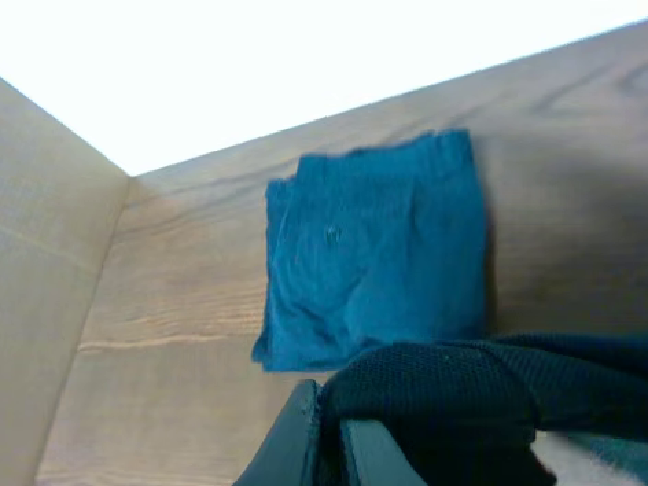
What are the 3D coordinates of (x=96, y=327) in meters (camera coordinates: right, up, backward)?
(-0.365, -0.136, -0.719)

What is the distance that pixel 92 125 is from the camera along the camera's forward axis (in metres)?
0.77

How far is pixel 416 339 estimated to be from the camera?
391 mm

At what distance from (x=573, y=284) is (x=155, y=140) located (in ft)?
2.25

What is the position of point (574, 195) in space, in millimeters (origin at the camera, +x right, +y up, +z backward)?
(269, 51, -472)

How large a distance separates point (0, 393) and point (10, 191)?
291mm

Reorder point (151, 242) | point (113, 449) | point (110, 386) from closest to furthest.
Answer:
point (113, 449) → point (110, 386) → point (151, 242)

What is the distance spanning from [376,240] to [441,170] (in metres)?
0.10

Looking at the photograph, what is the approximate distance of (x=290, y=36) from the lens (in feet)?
1.96

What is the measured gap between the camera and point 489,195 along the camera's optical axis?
51.8cm

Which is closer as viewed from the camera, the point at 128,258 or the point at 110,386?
the point at 110,386

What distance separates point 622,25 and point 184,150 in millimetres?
683

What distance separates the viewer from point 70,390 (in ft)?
2.23

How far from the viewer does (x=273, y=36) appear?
599 millimetres

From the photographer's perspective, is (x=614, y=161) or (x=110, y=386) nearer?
(x=614, y=161)

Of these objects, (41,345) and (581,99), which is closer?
(581,99)

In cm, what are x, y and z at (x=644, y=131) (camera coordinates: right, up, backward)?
(34.5, 12.0, -47.0)

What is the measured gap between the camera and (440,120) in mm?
603

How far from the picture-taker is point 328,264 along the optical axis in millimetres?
469

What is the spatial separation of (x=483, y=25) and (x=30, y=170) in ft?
2.29

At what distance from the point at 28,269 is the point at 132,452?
0.32m

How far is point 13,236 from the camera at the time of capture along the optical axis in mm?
661

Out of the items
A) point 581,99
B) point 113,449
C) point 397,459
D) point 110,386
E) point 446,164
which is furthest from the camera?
point 110,386
